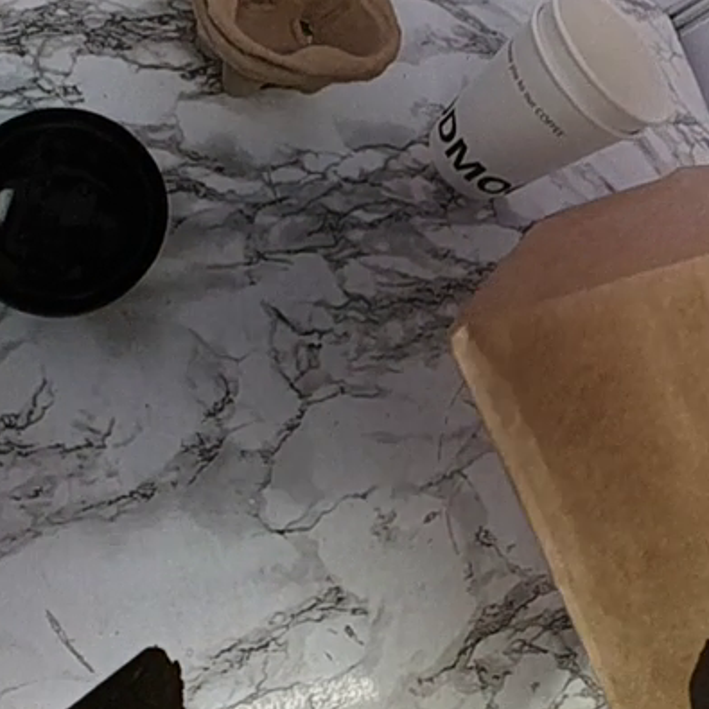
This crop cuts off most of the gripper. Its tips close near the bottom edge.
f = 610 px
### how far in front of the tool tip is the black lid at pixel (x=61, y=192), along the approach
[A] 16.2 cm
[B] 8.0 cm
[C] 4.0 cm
A

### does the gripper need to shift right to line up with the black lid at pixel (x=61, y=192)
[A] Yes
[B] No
B

